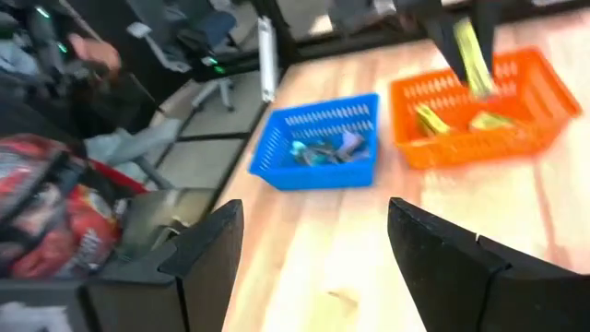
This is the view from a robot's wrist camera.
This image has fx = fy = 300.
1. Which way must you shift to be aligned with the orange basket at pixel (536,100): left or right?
right
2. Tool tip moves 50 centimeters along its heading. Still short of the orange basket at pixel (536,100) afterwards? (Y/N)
N
